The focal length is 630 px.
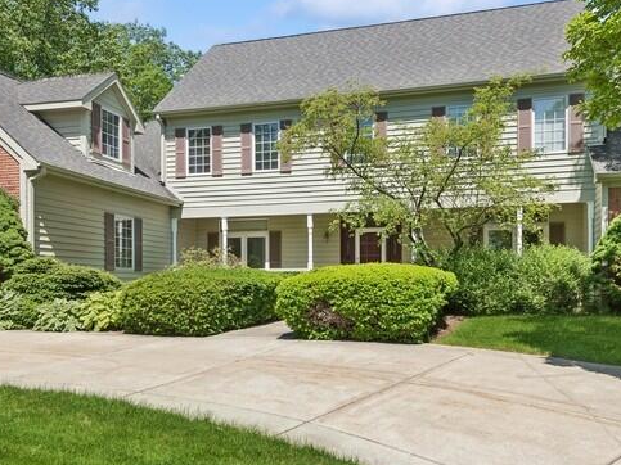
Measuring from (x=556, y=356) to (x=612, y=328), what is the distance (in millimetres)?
2546

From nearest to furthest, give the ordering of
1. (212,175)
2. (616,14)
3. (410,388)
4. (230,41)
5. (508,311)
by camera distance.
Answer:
(410,388), (616,14), (508,311), (212,175), (230,41)

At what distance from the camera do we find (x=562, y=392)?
6439mm

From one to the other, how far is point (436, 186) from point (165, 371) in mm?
8297

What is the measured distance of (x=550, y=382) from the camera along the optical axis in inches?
273

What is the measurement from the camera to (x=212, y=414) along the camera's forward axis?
5549 millimetres

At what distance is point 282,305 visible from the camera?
10.6 metres

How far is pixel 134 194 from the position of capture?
18.2 m

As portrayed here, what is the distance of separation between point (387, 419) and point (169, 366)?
11.4 ft

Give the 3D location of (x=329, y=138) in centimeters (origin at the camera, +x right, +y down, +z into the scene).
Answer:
(44, -209, 1435)

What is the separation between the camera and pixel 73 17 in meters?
37.6

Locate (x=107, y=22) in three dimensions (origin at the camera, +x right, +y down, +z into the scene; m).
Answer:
(-12.75, -13.09, 41.04)

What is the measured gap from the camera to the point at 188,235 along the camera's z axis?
22.2m

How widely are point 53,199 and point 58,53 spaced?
24317 millimetres

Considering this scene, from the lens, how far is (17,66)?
1364 inches

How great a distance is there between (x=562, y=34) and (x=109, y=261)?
14.5 m

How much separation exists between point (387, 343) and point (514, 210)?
526cm

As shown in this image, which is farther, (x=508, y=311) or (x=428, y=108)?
(x=428, y=108)

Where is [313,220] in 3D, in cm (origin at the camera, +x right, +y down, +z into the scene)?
(9, -35, 2009)

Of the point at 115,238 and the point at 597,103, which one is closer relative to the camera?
the point at 597,103

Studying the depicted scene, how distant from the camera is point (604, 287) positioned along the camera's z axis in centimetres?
1315

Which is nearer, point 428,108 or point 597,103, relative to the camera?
point 597,103

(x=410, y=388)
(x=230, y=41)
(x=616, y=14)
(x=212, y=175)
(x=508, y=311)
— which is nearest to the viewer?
(x=410, y=388)
